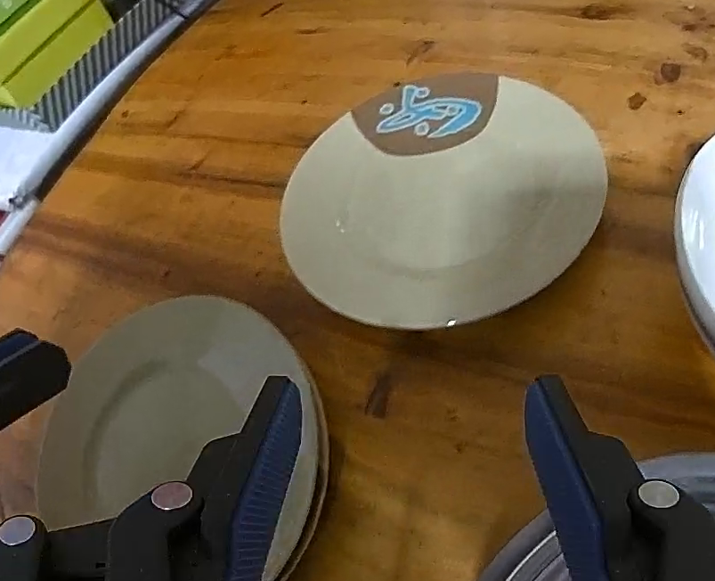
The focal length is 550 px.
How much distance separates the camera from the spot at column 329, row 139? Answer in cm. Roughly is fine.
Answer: 28 cm
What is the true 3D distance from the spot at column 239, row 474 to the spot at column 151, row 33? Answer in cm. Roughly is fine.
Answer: 57 cm
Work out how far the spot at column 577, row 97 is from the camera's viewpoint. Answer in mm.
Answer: 265 mm
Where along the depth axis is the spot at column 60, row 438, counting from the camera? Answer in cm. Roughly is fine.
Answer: 24 cm
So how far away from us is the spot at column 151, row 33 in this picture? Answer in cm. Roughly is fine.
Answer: 52 cm
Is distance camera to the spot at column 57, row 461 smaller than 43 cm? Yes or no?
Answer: yes
